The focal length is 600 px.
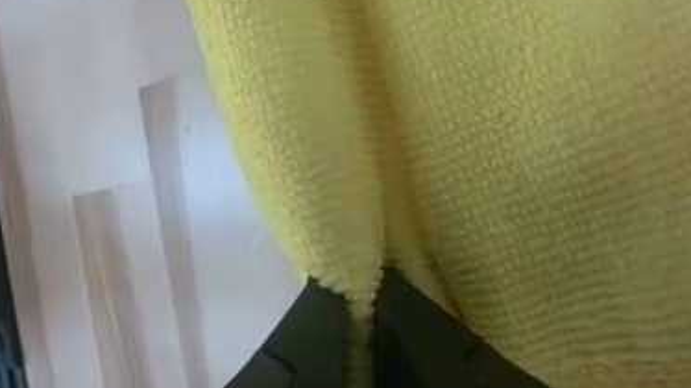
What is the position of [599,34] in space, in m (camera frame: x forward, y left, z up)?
(0.092, -0.037, 0.023)

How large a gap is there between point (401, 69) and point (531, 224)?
0.112ft

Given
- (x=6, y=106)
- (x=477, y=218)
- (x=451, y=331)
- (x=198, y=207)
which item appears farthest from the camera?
(x=6, y=106)

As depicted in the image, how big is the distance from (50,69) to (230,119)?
0.12 metres

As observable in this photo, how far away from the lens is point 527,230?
0.324 feet

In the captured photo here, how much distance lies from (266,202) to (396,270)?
0.99 inches

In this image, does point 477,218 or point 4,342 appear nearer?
point 477,218

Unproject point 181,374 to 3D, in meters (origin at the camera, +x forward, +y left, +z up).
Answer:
(0.171, 0.048, -0.052)

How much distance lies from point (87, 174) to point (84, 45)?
0.04m

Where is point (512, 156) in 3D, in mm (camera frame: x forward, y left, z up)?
(98, -26, 6)

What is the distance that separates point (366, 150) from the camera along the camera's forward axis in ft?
0.35

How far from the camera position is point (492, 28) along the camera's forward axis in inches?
3.93

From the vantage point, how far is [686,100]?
88 millimetres

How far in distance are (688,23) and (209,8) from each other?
0.07m

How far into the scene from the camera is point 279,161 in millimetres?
99

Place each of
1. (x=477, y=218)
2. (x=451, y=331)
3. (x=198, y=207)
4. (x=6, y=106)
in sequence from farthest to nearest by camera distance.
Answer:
(x=6, y=106) → (x=198, y=207) → (x=477, y=218) → (x=451, y=331)

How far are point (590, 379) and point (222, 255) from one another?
0.09 metres

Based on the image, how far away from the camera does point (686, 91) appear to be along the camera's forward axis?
88 millimetres

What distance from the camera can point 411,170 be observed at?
108 millimetres

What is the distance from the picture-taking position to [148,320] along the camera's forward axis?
0.18 m

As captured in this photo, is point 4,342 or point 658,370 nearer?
point 658,370

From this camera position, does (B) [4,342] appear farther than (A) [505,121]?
Yes

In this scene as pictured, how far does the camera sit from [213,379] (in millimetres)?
164
